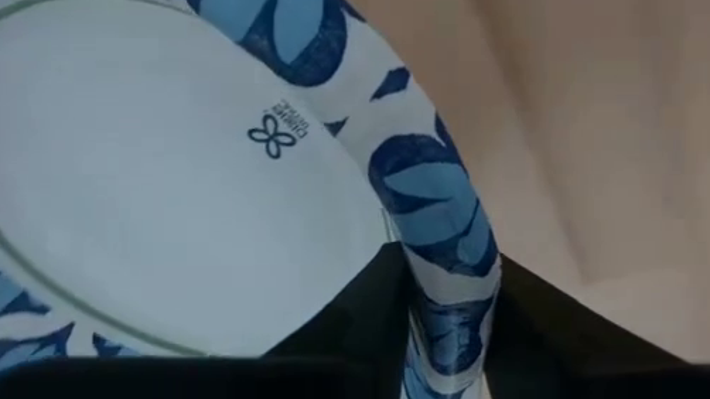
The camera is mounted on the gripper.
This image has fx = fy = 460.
The range from the camera to the spot at pixel (570, 169) is 120 mm.
Seen from the camera, the spot at pixel (222, 50) lies at a depth of 112 mm.
In the real scene, the spot at pixel (345, 225) and the spot at pixel (552, 130) are separated by 62 mm, point to point.
